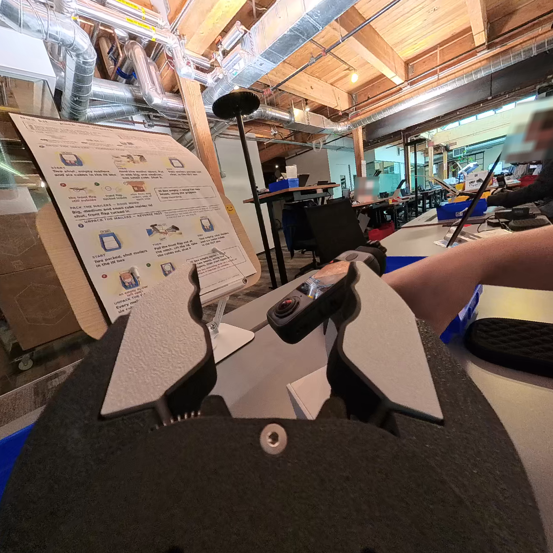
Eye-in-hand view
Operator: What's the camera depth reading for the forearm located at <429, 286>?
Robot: 21.9 cm
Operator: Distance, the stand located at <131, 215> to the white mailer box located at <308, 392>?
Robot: 39.3 cm
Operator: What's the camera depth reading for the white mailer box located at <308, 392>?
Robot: 27.4 cm
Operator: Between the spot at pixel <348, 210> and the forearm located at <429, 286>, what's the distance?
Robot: 167.5 cm
